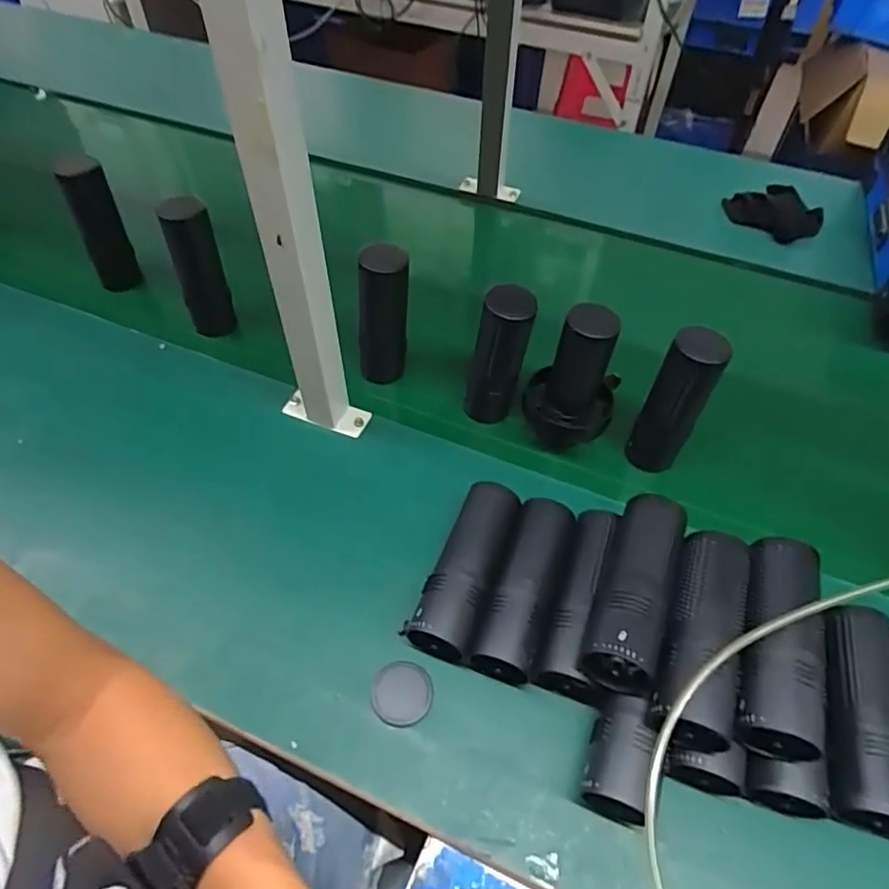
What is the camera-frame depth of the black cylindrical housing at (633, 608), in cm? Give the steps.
Edge pixels: (653, 495), (612, 691)
True size parallel to the image plane ≈ 16.3 cm
Size in the image = sqrt((653 - 612)^2 + (691 - 495)^2) = 200 px
Focal length ≈ 590 px
Depth = focal length * true size / size in the image = 590 * 16.3 / 200 = 48.1 cm
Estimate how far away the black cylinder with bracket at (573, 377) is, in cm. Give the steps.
Edge pixels: (616, 313), (542, 444)
True size parallel to the image plane ≈ 16.2 cm
Size in the image = sqrt((616 - 542)^2 + (444 - 313)^2) = 150 px
Depth = focal length * true size / size in the image = 590 * 16.2 / 150 = 63.7 cm
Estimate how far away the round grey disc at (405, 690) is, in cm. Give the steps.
Edge pixels: (401, 661), (401, 728)
True size parallel to the image plane ≈ 5.7 cm
Size in the image = 728 - 661 = 67 px
Depth = focal length * true size / size in the image = 590 * 5.7 / 67 = 50.2 cm
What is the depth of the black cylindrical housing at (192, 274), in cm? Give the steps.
Edge pixels: (175, 197), (221, 337)
True size parallel to the image plane ≈ 18.1 cm
Size in the image = sqrt((221 - 175)^2 + (337 - 197)^2) = 147 px
Depth = focal length * true size / size in the image = 590 * 18.1 / 147 = 72.6 cm
